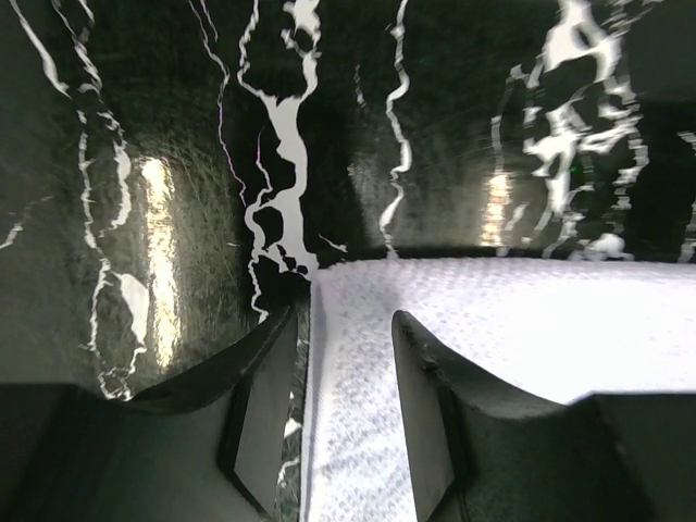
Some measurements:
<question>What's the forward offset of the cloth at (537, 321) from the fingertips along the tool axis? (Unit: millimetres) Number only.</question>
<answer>14</answer>
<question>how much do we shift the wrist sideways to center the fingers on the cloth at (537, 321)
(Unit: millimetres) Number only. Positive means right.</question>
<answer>80</answer>
